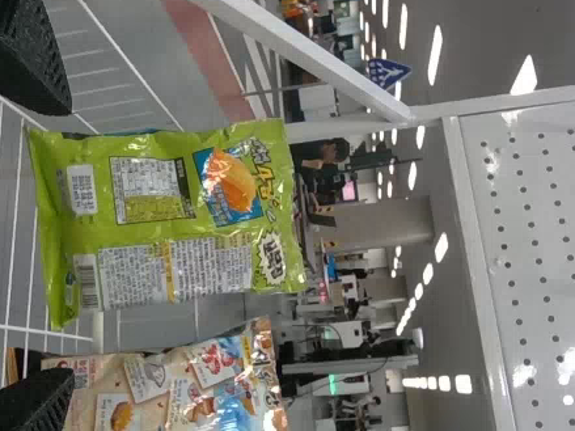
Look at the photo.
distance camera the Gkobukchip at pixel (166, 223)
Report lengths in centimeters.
Approx. 43 centimeters.

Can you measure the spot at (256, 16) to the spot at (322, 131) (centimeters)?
Approx. 18 centimeters.

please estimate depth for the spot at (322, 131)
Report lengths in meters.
Approx. 0.50 meters.

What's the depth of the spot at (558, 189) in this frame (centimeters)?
Approx. 45 centimeters.

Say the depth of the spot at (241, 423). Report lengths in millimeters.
Approx. 386 millimeters.

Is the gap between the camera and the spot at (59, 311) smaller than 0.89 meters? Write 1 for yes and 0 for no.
1

